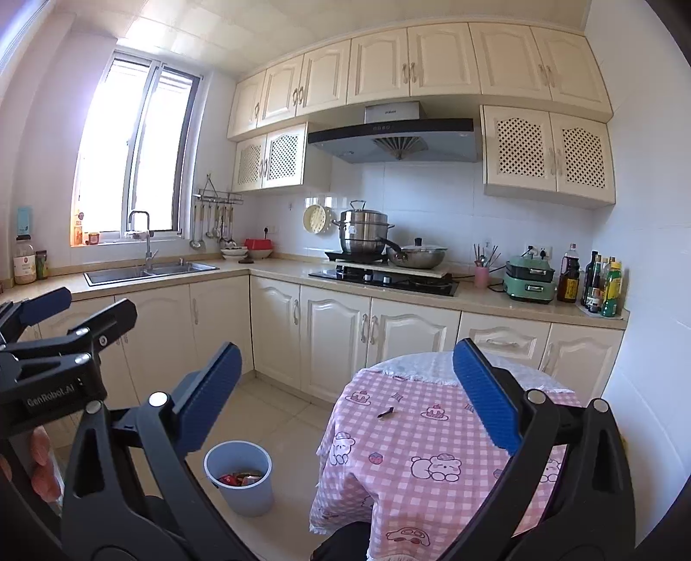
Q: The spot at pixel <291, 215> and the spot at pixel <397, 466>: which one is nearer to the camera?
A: The spot at pixel <397, 466>.
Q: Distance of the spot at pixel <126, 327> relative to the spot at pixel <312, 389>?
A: 1.50 m.
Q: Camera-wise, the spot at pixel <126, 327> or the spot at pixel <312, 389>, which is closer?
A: The spot at pixel <126, 327>.
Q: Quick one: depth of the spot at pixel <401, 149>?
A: 1.38 m.
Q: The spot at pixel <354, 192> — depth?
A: 1.83 m.
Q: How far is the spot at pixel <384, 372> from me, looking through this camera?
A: 0.62 m.
